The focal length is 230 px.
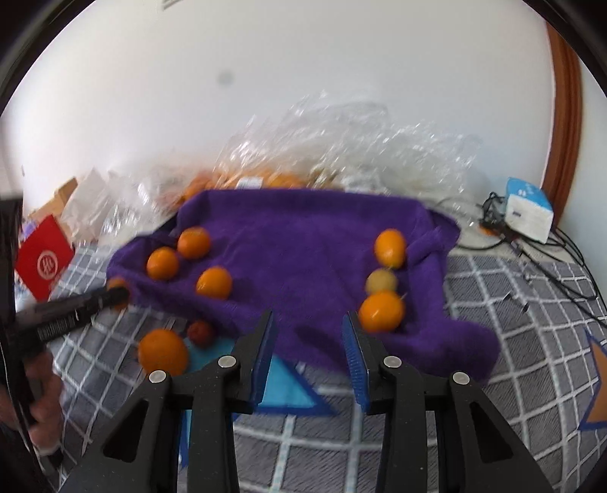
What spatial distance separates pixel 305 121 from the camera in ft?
1.158

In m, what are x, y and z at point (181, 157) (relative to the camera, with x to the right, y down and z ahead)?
(-0.298, -0.234, 0.451)

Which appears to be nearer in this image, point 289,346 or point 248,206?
point 289,346

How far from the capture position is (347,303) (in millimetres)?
191

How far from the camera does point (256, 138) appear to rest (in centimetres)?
36.5

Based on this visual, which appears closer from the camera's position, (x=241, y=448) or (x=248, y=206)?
(x=241, y=448)

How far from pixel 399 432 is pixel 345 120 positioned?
40.7cm

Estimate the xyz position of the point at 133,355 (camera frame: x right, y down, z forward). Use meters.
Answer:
(-0.162, 0.091, 0.157)

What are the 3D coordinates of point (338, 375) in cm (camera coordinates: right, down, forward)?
(2.1, 8.1, 14.7)

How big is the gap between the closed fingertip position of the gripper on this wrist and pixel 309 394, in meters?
0.056

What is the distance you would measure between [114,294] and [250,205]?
22.4 centimetres

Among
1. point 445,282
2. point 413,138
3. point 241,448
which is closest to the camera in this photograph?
point 241,448

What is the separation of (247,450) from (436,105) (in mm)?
509

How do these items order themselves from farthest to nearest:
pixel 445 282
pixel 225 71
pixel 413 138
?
pixel 225 71 → pixel 413 138 → pixel 445 282

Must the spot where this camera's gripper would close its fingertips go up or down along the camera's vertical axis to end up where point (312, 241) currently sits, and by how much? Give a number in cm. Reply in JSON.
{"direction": "up", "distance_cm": 5.5}

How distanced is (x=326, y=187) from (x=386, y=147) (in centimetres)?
11.6

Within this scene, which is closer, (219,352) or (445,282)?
(219,352)

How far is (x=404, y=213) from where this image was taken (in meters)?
0.263

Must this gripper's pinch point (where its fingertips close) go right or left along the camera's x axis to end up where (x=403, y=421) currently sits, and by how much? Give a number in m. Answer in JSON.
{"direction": "right", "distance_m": 0.026}

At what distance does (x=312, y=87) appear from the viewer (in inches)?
12.94

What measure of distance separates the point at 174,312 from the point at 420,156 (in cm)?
38.1

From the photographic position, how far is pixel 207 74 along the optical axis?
32.5cm

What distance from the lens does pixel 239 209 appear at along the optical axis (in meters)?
0.331

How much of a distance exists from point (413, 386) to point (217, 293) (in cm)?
16.8

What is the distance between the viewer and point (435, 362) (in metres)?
0.120

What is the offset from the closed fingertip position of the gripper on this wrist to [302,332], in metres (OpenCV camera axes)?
(-0.005, 0.010, 0.012)

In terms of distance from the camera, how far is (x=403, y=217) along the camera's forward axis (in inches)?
10.36
